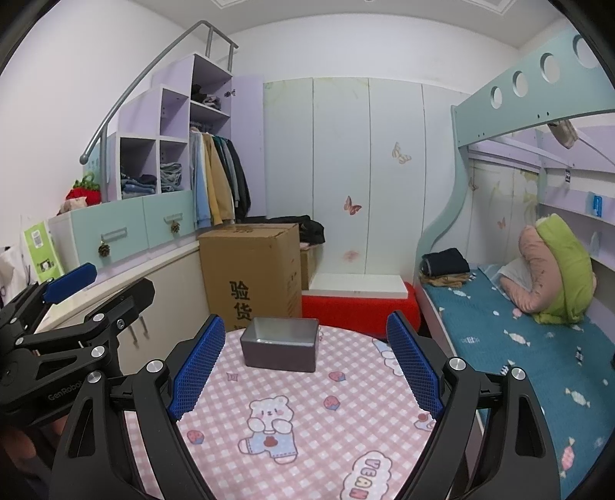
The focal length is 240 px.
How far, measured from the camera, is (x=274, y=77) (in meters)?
1.454

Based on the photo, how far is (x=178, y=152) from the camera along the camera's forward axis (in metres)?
1.150

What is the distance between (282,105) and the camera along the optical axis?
151.9 cm

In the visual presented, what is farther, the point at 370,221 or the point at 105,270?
the point at 370,221

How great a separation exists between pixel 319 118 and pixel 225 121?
70.8 cm

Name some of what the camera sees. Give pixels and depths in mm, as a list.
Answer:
- cardboard box (252, 269): 1101 mm

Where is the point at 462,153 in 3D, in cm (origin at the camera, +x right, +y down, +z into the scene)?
(114.5, -73.3, 130.7)

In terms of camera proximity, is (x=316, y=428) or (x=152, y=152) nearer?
(x=316, y=428)

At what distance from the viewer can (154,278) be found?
866mm

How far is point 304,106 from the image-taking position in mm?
1493

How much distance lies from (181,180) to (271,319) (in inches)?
43.71

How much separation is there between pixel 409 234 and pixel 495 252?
789 millimetres

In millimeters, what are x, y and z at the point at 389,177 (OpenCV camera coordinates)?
(607, -552, 1527)

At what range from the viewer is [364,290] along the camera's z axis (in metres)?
1.486

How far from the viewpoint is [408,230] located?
1604mm

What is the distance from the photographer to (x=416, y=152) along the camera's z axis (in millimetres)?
1425

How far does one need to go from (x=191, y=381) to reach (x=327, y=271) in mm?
1771

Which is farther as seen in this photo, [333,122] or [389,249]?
[389,249]
